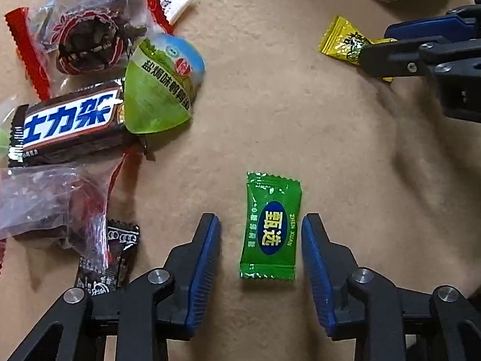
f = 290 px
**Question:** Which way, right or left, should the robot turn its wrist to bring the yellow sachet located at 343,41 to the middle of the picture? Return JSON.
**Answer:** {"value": "right"}

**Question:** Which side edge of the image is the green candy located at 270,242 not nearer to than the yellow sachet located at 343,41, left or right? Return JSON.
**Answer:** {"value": "right"}

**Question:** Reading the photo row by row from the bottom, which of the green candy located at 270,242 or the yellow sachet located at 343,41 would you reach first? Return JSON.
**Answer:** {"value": "the green candy"}

